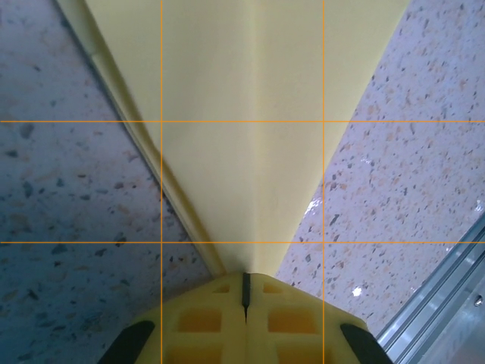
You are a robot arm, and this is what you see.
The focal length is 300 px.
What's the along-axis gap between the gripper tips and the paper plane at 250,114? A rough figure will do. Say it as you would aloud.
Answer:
One centimetre.
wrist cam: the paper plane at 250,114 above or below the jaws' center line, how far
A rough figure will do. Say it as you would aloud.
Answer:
Up by five centimetres.
